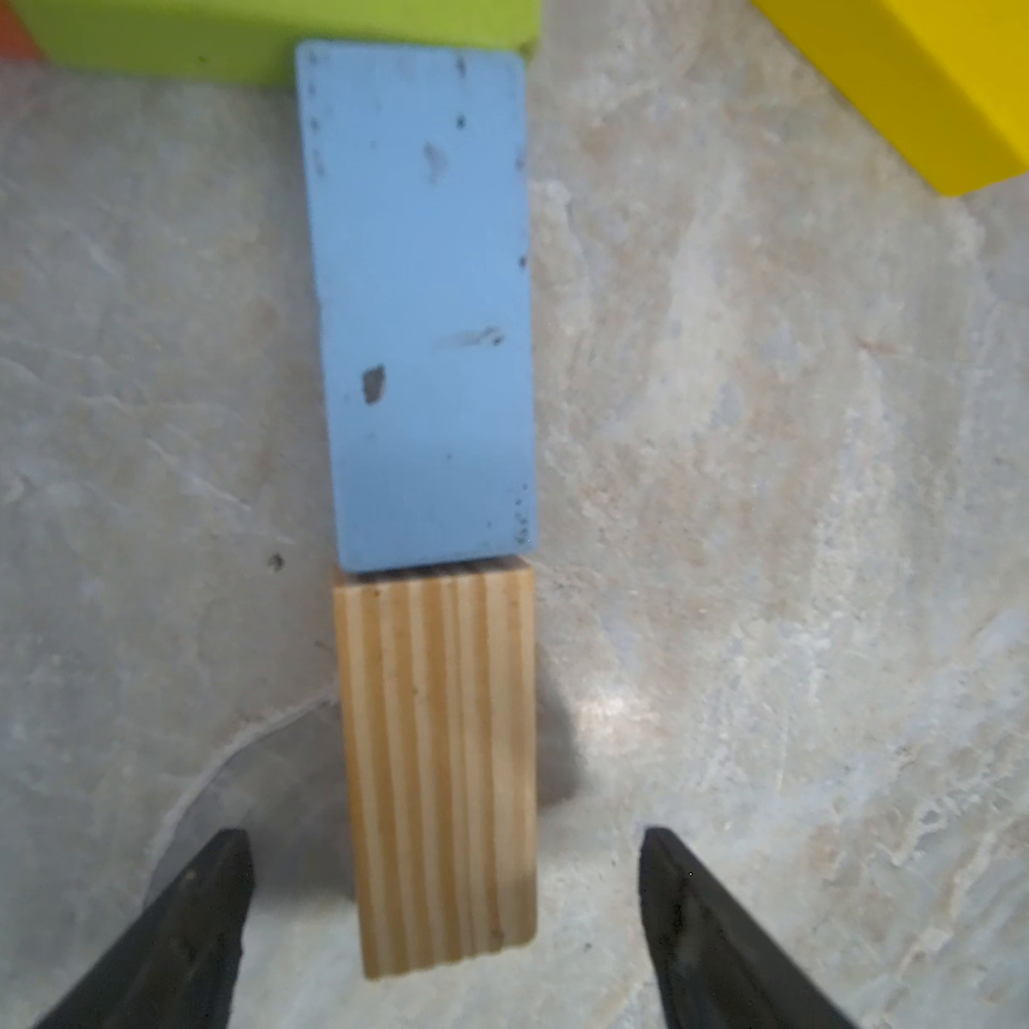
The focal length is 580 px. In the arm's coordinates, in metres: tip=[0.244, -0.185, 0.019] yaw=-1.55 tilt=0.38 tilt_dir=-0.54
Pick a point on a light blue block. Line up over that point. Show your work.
Light blue block: pixel (425, 303)
Going straight down, the gripper lands at: (447, 849)
Error right in the picture ≈ -0.004 m
Error up in the picture ≈ 0.079 m
Picture right, in the arm's axes = (cos(yaw), sin(yaw)) = (cos(-1.55), sin(-1.55)) = (0.021, -1.000)
Picture up, in the arm's axes = (-sin(yaw), cos(yaw)) = (1.000, 0.021)
Move = error right * picture right + error up * picture up = -0.004 * (0.021, -1.000) + 0.079 * (1.000, 0.021) = (0.079, 0.006) m
New position = tip + move = (0.244, -0.185) + (0.079, 0.006) = (0.323, -0.179) m
Length of the move = sqrt(0.079^2 + 0.006^2) = 0.079 m
Lined up before moving (within 0.02 m)? 0.079 >= 0.02, so no
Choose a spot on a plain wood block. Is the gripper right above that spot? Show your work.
Plain wood block: pixel (438, 766)
Going straight down, the gripper lands at: (447, 849)
Error right in the picture ≈ -0.003 m
Error up in the picture ≈ 0.019 m
Picture right, in the arm's axes = (cos(yaw), sin(yaw)) = (cos(-1.55), sin(-1.55)) = (0.021, -1.000)
Picture up, in the arm's axes = (-sin(yaw), cos(yaw)) = (1.000, 0.021)
Move = error right * picture right + error up * picture up = -0.003 * (0.021, -1.000) + 0.019 * (1.000, 0.021) = (0.019, 0.003) m
New position = tip + move = (0.244, -0.185) + (0.019, 0.003) = (0.263, -0.182) m
Length of the move = sqrt(0.019^2 + 0.003^2) = 0.019 m
Lined up (within 0.02 m)? 0.019 < 0.02, so yes
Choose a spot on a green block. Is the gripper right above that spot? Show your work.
Green block: pixel (277, 35)
Going straight down, the gripper lands at: (447, 849)
Error right in the picture ≈ -0.022 m
Error up in the picture ≈ 0.106 m
Picture right, in the arm's axes = (cos(yaw), sin(yaw)) = (cos(-1.55), sin(-1.55)) = (0.021, -1.000)
Picture up, in the arm's axes = (-sin(yaw), cos(yaw)) = (1.000, 0.021)
Move = error right * picture right + error up * picture up = -0.022 * (0.021, -1.000) + 0.106 * (1.000, 0.021) = (0.106, 0.024) m
New position = tip + move = (0.244, -0.185) + (0.106, 0.024) = (0.350, -0.161) m
Length of the move = sqrt(0.106^2 + 0.024^2) = 0.109 m
Lined up (within 0.02 m)? 0.109 >= 0.02, so no
